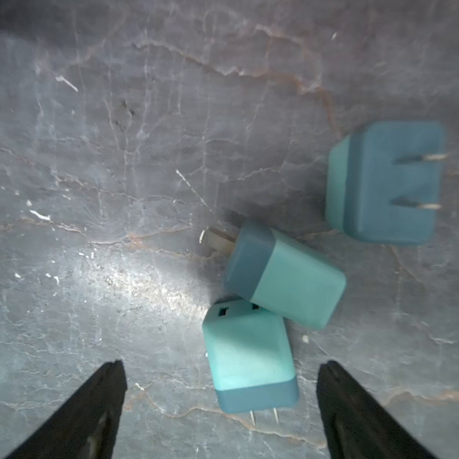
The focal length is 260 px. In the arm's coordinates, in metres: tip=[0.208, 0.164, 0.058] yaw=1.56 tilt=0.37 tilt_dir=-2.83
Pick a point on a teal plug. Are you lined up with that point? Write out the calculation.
Teal plug: pixel (244, 333)
Where the gripper would land: (230, 332)
Gap right in the image: about 0.007 m
Gap up in the image: about 0.001 m
Image right, in the arm's axes = (cos(yaw), sin(yaw)) = (cos(1.56), sin(1.56)) = (0.011, 1.000)
Image up, in the arm's axes = (-sin(yaw), cos(yaw)) = (-1.000, 0.011)
Move = gap right * image right + gap up * image up = 0.007 * (0.011, 1.000) + 0.001 * (-1.000, 0.011) = (-0.001, 0.007) m
New position = tip + move = (0.208, 0.164) + (-0.001, 0.007) = (0.207, 0.171) m
Length of the move = sqrt((-0.001)^2 + 0.007^2) = 0.007 m
Lined up (within 0.02 m)? 0.007 < 0.02, so yes
